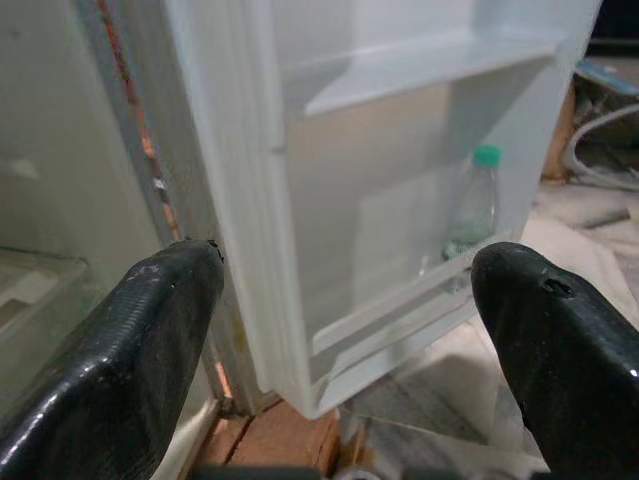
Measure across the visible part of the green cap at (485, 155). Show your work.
True size ≈ 3.1 cm
Edges: (475, 153), (499, 158)
Size in pixels = √((499 − 475)² + (158 − 153)²) = 25 px
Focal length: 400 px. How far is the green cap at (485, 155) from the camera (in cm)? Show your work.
Distance = focal length × true size ÷ size in pixels = 400 × 3.1 ÷ 25 = 49.6 cm
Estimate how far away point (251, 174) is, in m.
0.282
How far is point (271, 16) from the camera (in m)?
0.211
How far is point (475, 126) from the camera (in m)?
0.475
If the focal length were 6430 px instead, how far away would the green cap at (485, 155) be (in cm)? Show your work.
Distance = focal length × true size ÷ size in pixels = 6430 × 3.1 ÷ 25 = 797.3 cm
